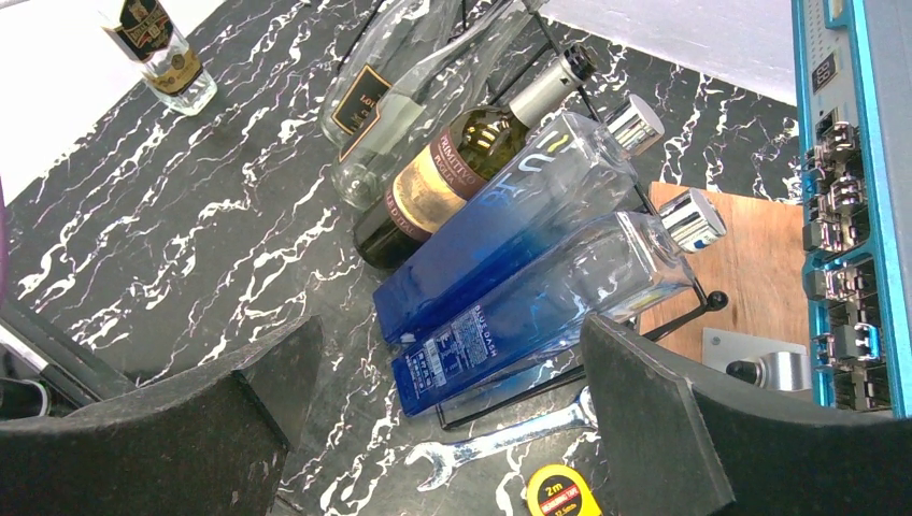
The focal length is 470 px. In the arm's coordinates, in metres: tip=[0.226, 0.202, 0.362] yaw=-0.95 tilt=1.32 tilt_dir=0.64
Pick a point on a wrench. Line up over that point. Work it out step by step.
Wrench: at (447, 456)
Where the gripper would land: (477, 431)
Error right in the picture ≈ -0.029 m
Error up in the picture ≈ -0.022 m
Picture right, in the arm's axes = (cos(yaw), sin(yaw)) = (cos(-0.95), sin(-0.95)) = (0.582, -0.813)
Picture up, in the arm's axes = (-sin(yaw), cos(yaw)) = (0.813, 0.582)
Move = error right × picture right + error up × picture up = -0.029 × (0.582, -0.813) + (-0.022) × (0.813, 0.582) = (-0.035, 0.011) m
Goal = tip + move = (0.226, 0.202) + (-0.035, 0.011) = (0.191, 0.213) m
Distance to move = √((-0.035)² + 0.011²) = 0.037 m
Lined up already (within 0.02 m)? 0.037 ≥ 0.02, so no
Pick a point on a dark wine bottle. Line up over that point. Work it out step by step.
Dark wine bottle: at (480, 142)
Where the gripper would land: (477, 431)
Error right in the picture ≈ 0.014 m
Error up in the picture ≈ 0.219 m
Picture right, in the arm's axes = (cos(yaw), sin(yaw)) = (cos(-0.95), sin(-0.95)) = (0.582, -0.813)
Picture up, in the arm's axes = (-sin(yaw), cos(yaw)) = (0.813, 0.582)
Move = error right × picture right + error up × picture up = 0.014 × (0.582, -0.813) + 0.219 × (0.813, 0.582) = (0.186, 0.116) m
Goal = tip + move = (0.226, 0.202) + (0.186, 0.116) = (0.412, 0.318) m
Distance to move = √(0.186² + 0.116²) = 0.219 m
Lined up already (within 0.02 m)? 0.219 ≥ 0.02, so no
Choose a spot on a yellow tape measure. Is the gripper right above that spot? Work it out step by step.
Yellow tape measure: at (558, 495)
Where the gripper would land: (477, 431)
Error right in the picture ≈ 0.073 m
Error up in the picture ≈ -0.057 m
Picture right, in the arm's axes = (cos(yaw), sin(yaw)) = (cos(-0.95), sin(-0.95)) = (0.582, -0.813)
Picture up, in the arm's axes = (-sin(yaw), cos(yaw)) = (0.813, 0.582)
Move = error right × picture right + error up × picture up = 0.073 × (0.582, -0.813) + (-0.057) × (0.813, 0.582) = (-0.004, -0.093) m
Goal = tip + move = (0.226, 0.202) + (-0.004, -0.093) = (0.222, 0.109) m
Distance to move = √((-0.004)² + (-0.093)²) = 0.093 m
Lined up (within 0.02 m)? 0.093 ≥ 0.02, so no
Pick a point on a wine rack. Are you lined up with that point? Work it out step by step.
Wine rack: at (713, 301)
Where the gripper would land: (477, 431)
Error right in the picture ≈ 0.158 m
Error up in the picture ≈ 0.056 m
Picture right, in the arm's axes = (cos(yaw), sin(yaw)) = (cos(-0.95), sin(-0.95)) = (0.582, -0.813)
Picture up, in the arm's axes = (-sin(yaw), cos(yaw)) = (0.813, 0.582)
Move = error right × picture right + error up × picture up = 0.158 × (0.582, -0.813) + 0.056 × (0.813, 0.582) = (0.137, -0.096) m
Goal = tip + move = (0.226, 0.202) + (0.137, -0.096) = (0.363, 0.106) m
Distance to move = √(0.137² + (-0.096)²) = 0.167 m
Lined up (within 0.02 m)? 0.167 ≥ 0.02, so no
